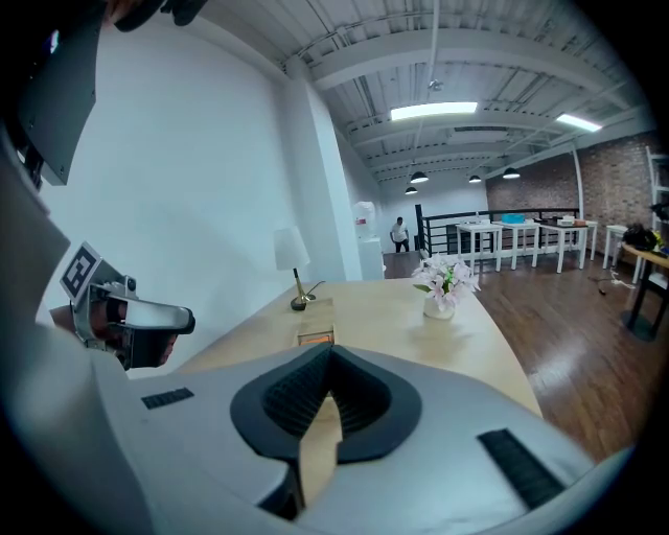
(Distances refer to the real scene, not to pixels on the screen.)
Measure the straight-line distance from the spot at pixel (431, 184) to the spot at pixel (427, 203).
~64.7cm
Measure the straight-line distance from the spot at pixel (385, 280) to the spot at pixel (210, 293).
~86.8cm
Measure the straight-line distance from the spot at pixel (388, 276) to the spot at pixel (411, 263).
~80.8cm
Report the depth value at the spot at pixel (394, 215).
~501.7cm
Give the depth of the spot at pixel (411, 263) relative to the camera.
~332.2cm
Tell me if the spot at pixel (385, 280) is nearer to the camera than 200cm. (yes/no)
Yes
